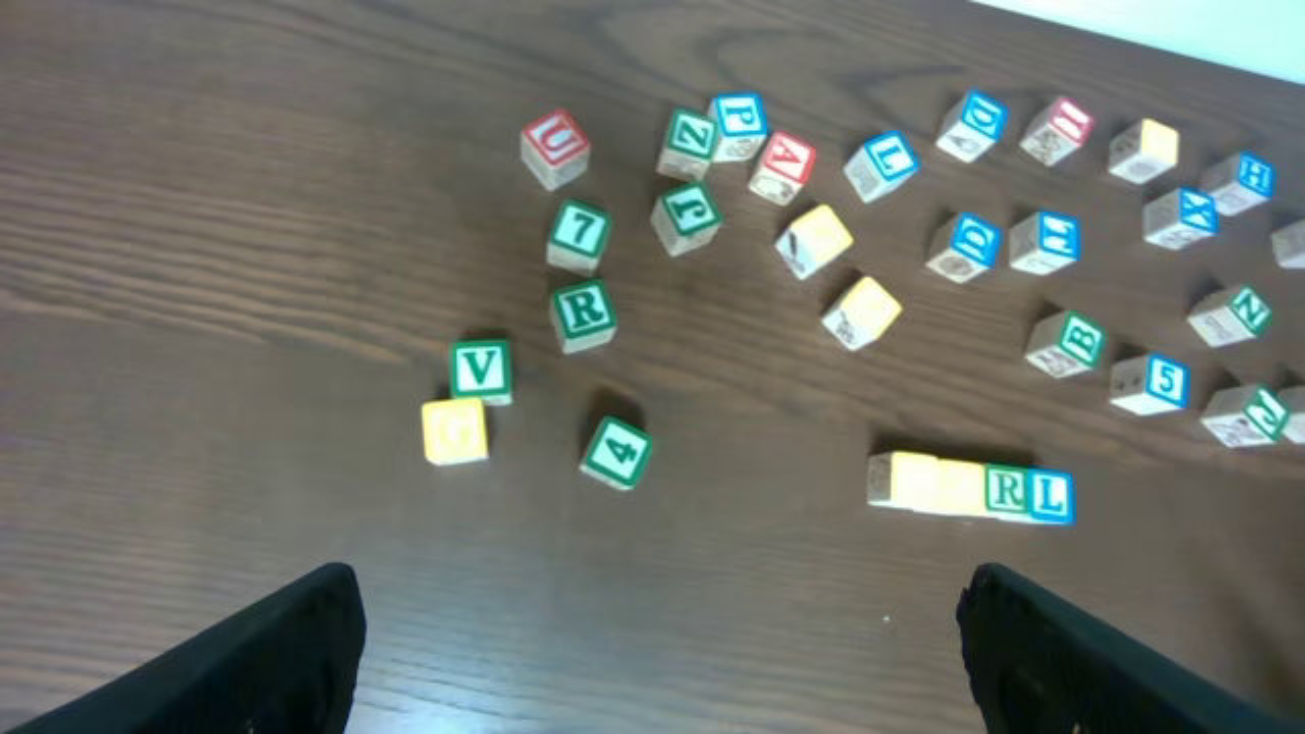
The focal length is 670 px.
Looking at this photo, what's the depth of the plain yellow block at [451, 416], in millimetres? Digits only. 344
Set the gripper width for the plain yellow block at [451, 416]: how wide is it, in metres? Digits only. 0.030
